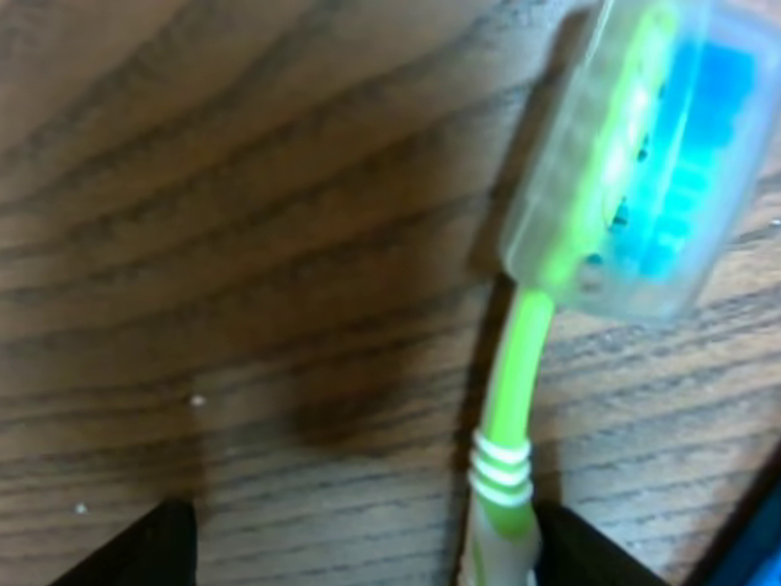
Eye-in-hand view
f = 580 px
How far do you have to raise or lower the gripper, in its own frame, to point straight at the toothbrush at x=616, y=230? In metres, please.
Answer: Up: 0.051 metres.
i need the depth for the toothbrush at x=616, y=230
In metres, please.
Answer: 0.070 metres.
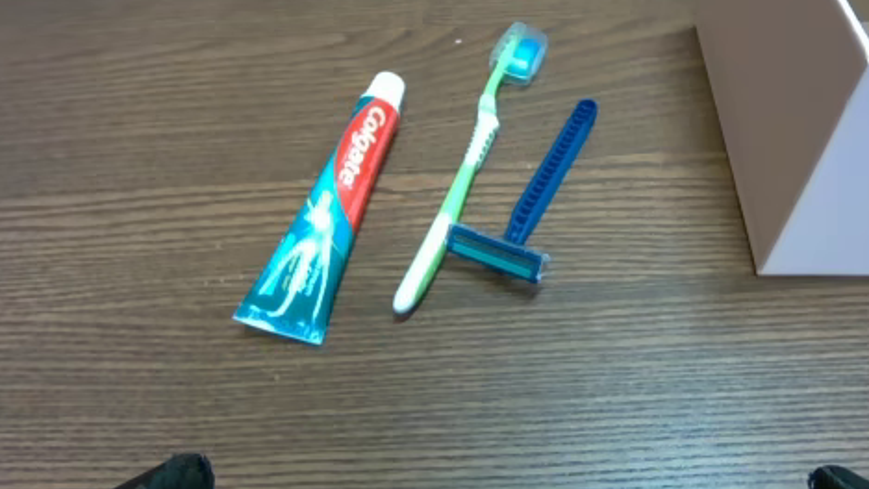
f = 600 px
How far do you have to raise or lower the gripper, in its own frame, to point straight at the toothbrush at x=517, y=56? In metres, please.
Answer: Up: 0.035 metres.
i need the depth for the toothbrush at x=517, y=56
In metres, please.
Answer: 0.327 metres.
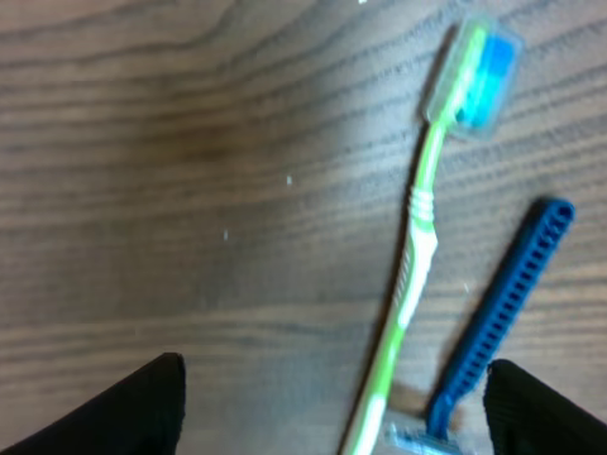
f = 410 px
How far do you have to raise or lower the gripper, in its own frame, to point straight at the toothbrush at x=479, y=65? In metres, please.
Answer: Up: 0.062 metres.
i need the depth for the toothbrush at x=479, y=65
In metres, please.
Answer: 0.131 metres.
